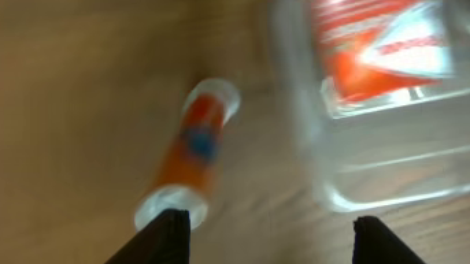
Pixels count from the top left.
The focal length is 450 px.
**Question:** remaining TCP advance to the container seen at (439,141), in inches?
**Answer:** 8.1

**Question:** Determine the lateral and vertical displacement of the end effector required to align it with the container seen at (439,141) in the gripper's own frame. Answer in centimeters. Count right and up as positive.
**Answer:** [+12.7, -11.9]

